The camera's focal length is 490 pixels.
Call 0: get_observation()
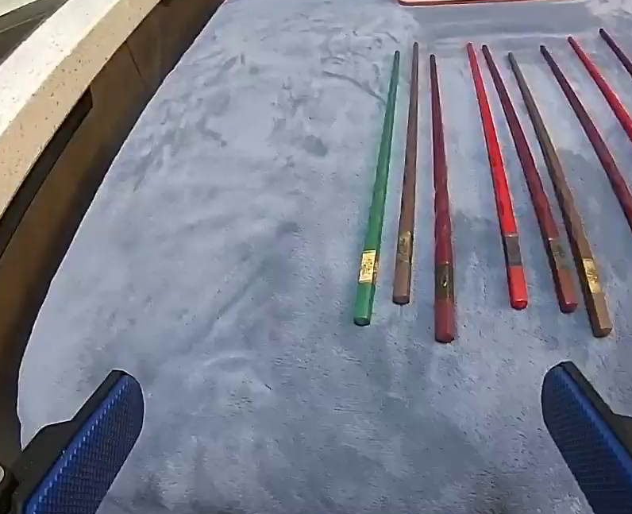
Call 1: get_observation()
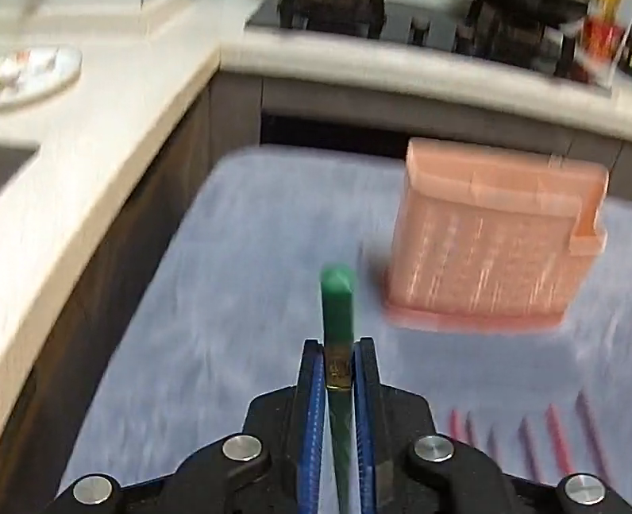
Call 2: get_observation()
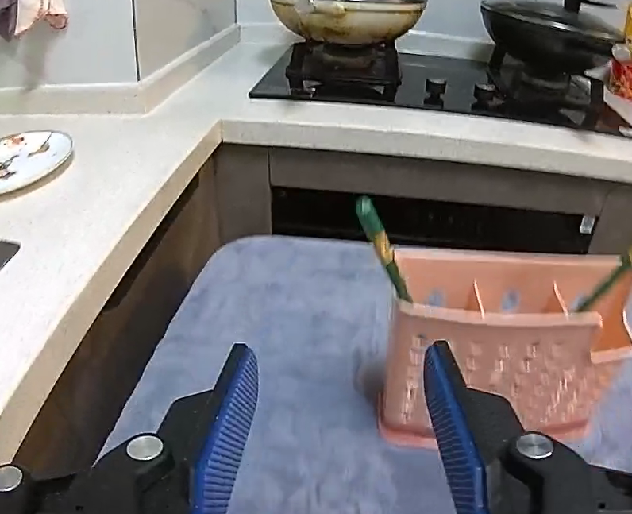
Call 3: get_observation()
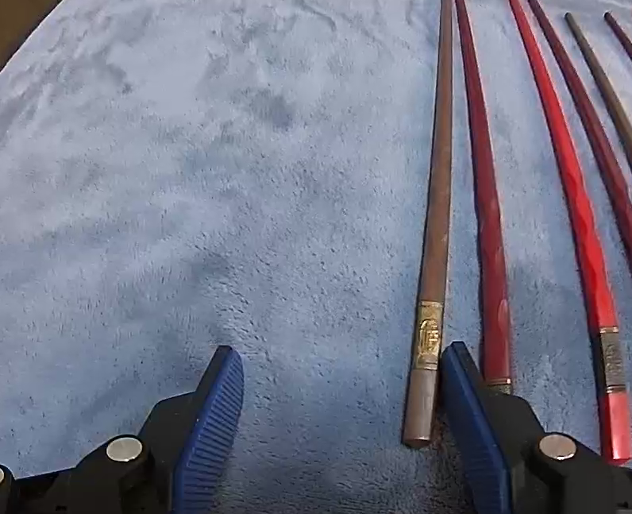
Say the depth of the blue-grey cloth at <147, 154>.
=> 17.1 centimetres
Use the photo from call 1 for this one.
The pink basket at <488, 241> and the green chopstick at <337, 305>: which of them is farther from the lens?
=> the pink basket
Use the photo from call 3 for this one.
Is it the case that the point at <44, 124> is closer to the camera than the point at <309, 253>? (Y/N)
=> N
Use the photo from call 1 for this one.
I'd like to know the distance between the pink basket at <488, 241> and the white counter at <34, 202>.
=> 40.0 centimetres
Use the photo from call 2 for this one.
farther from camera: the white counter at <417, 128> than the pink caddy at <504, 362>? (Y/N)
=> Y
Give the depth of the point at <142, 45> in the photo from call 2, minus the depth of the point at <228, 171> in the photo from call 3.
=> 56.0 centimetres
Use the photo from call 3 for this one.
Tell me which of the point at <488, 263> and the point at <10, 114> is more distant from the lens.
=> the point at <10, 114>
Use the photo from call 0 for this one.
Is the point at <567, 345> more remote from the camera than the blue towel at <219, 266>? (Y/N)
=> N
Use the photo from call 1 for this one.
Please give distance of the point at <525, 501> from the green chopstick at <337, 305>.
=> 5.8 centimetres
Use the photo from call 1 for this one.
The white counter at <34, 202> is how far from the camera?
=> 39.9 centimetres
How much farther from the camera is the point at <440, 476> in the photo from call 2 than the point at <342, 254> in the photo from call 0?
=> 8.9 centimetres
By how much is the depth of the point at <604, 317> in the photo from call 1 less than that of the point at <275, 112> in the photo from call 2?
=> 32.3 centimetres
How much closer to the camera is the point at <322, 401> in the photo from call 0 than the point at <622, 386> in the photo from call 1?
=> 17.8 centimetres
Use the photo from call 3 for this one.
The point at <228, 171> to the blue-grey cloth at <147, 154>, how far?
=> 3.4 centimetres
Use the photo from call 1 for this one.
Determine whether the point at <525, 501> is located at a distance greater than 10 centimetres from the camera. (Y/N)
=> N
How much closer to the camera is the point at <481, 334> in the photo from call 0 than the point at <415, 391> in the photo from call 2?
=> 12.7 centimetres
